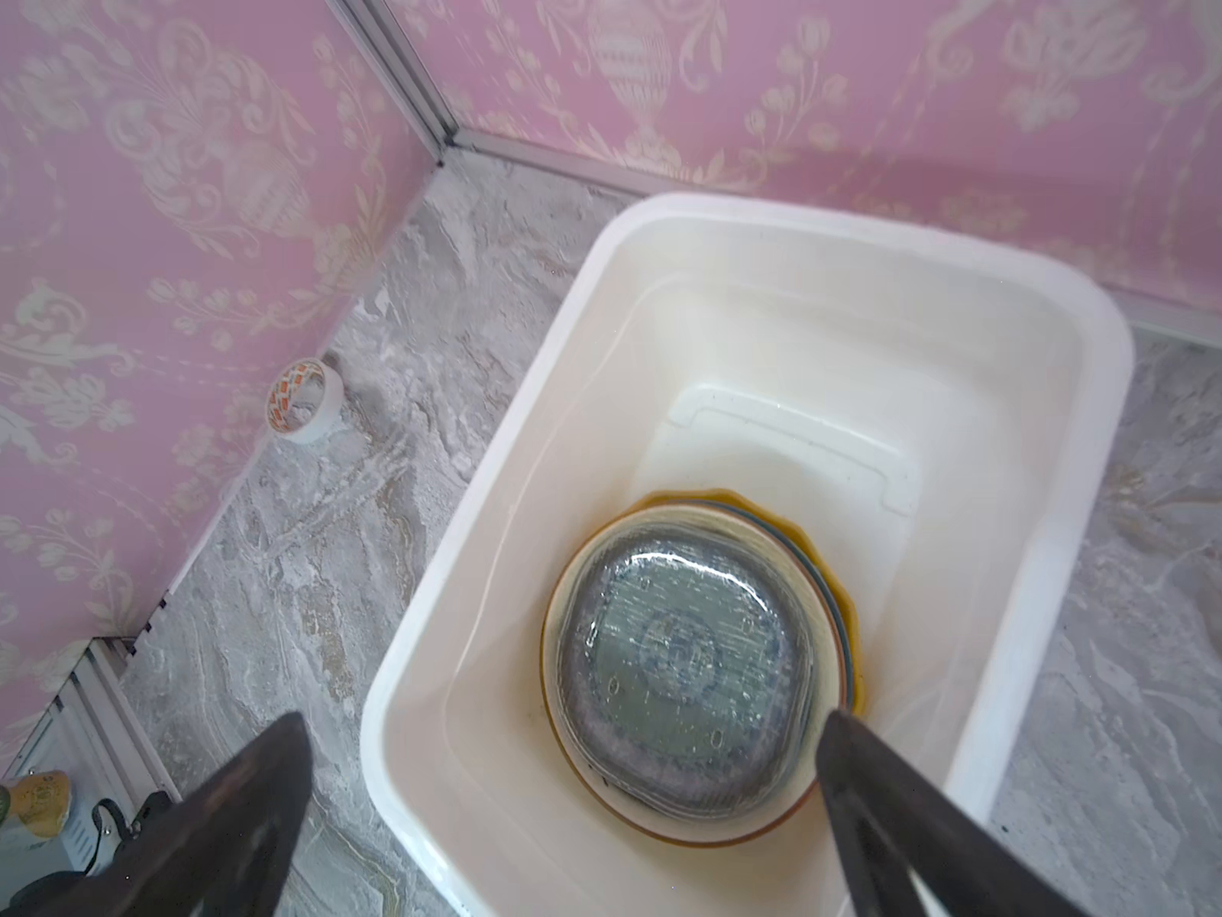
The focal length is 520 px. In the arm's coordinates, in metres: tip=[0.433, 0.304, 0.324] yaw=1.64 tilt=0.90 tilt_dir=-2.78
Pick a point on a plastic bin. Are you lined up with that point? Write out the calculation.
Plastic bin: at (880, 374)
Where the gripper would land if lowered vertically: (700, 688)
Gap right in the image ≈ 0.124 m
Gap up in the image ≈ 0.161 m
Image right, in the arm's axes = (cos(yaw), sin(yaw)) = (cos(1.64), sin(1.64)) = (-0.069, 0.998)
Image up, in the arm's axes = (-sin(yaw), cos(yaw)) = (-0.998, -0.069)
Move = gap right * image right + gap up * image up = 0.124 * (-0.069, 0.998) + 0.161 * (-0.998, -0.069) = (-0.169, 0.113) m
New position = tip + move = (0.433, 0.304) + (-0.169, 0.113) = (0.264, 0.417) m
Length of the move = sqrt((-0.169)^2 + 0.113^2) = 0.203 m
Lined up (within 0.02 m)? 0.203 >= 0.02, so no
